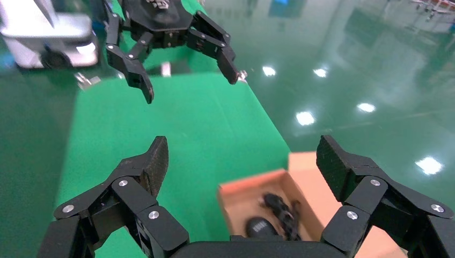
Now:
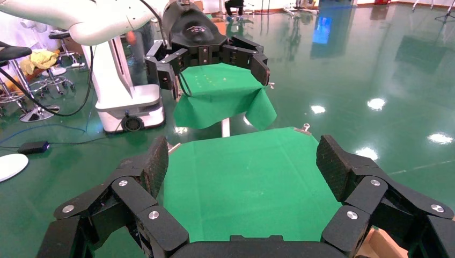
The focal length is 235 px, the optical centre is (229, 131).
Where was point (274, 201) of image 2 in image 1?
[197, 144]
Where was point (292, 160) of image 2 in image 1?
[223, 106]
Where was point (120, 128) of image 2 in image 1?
[39, 64]
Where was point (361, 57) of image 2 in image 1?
[314, 22]
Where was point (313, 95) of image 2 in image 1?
[264, 53]
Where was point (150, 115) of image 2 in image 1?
[80, 54]
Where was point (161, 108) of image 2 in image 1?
[93, 47]
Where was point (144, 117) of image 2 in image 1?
[71, 55]
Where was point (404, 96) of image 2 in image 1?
[344, 64]
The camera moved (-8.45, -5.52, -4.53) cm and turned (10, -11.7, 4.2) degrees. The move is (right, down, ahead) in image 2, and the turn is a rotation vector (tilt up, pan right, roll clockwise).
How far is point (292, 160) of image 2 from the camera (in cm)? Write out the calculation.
In image 1: (223, 106)
Lens distortion: small
Without the rotation = (223, 106) rotated by (-10, 11.7, -4.2) degrees = (271, 146)
Disparity in x = 271 - 292 = -21 px
Pixels from centre = 271 - 229 = 42 px
Depth = (focal length * move right - pixels from centre * move ahead) / disparity = (235 * (-8.45) - 42 * (-4.53)) / (-21) = (-1985.75 - (-190.26)) / (-21) = -1795.49 / (-21) = 85.5 cm
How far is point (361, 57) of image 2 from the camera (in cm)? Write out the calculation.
In image 1: (314, 22)
Lens distortion: small
Without the rotation = (314, 22) rotated by (-10, 11.7, -4.2) degrees = (358, 53)
Disparity in y = 53 - 57 = -4 px, too small to triangulate
Depth ~ 351.5 cm
